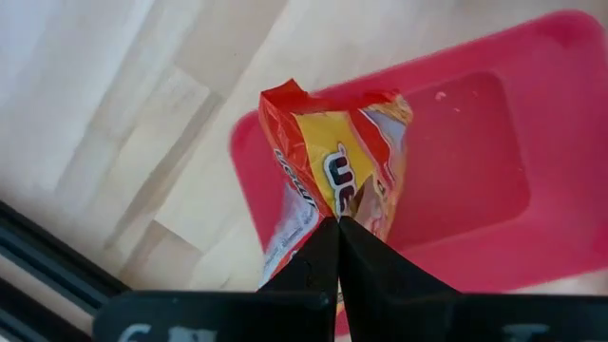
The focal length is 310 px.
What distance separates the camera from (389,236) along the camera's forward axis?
8.66 inches

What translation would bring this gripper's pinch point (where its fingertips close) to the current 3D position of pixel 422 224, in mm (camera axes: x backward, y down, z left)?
(-109, 17, -72)

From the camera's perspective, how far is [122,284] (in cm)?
23.4

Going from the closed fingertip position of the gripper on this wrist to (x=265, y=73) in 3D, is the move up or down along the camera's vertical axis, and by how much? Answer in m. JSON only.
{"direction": "up", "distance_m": 0.090}

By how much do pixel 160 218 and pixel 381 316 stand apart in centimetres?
21.0

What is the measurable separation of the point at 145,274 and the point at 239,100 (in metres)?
0.15

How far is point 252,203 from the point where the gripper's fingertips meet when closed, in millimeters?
125

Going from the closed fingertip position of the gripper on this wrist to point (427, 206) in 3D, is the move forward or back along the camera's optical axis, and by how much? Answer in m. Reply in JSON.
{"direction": "forward", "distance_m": 0.107}

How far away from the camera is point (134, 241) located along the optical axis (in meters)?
0.23

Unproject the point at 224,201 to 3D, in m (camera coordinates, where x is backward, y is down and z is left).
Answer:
(-0.225, 0.020, 0.060)

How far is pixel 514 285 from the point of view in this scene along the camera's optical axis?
0.715 feet

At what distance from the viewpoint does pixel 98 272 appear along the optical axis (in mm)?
231

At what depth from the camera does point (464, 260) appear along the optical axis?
0.22m

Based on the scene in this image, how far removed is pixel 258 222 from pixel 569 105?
22.7 centimetres

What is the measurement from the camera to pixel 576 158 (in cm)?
20.5

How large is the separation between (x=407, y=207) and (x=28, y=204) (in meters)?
0.28

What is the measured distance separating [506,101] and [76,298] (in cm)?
33.2

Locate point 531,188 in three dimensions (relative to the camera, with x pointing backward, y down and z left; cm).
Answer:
(-21.1, 1.0, -15.5)

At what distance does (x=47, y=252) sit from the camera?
22.0 cm

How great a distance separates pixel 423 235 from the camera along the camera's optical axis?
219 millimetres

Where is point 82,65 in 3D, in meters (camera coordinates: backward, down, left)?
(-0.221, -0.080, 0.163)

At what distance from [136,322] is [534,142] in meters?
0.25

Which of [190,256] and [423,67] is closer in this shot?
[423,67]
